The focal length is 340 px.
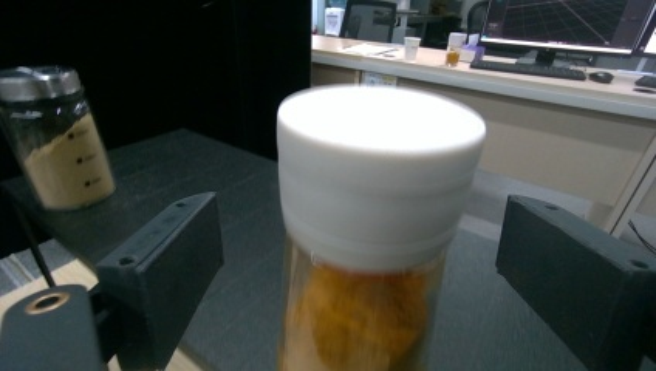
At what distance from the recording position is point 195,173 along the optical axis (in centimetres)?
36.9

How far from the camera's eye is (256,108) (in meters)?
1.605

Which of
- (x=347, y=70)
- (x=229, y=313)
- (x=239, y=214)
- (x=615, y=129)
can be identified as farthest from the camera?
(x=347, y=70)

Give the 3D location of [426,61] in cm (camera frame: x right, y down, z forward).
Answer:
(51.4, -65.1, 175.4)

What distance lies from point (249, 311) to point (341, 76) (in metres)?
1.923

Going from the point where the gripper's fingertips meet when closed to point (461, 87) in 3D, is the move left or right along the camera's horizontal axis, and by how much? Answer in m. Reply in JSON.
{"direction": "right", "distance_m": 0.624}

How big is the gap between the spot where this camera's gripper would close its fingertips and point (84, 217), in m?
0.284

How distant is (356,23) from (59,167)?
10.314 ft

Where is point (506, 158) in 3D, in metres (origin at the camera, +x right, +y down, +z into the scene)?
(0.849, -0.128, 1.590)

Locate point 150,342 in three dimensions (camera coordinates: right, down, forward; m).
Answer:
(-0.034, 0.031, 0.065)

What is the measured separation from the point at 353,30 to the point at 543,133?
2118 mm

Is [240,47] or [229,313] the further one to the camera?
[240,47]

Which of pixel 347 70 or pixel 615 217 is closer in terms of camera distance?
pixel 615 217

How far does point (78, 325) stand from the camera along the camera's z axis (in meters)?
0.051

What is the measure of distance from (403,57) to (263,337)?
184.1 cm

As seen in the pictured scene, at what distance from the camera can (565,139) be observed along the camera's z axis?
1.409 meters

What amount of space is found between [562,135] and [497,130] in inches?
10.08

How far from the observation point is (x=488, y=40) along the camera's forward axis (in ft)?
6.076

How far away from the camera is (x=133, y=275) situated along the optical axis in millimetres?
61

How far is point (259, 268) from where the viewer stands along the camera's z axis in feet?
0.791

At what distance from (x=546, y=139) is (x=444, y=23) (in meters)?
2.551

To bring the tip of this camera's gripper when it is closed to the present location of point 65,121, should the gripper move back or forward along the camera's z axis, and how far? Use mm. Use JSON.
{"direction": "forward", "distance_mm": 163}

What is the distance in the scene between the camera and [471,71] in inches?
59.94

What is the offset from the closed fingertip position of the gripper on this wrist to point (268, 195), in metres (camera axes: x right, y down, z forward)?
(-0.068, 0.003, 0.222)

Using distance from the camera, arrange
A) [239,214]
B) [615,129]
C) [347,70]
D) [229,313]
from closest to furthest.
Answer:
1. [229,313]
2. [239,214]
3. [615,129]
4. [347,70]

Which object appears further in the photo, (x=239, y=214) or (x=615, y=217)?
(x=615, y=217)

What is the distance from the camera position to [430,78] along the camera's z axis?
1.632 metres
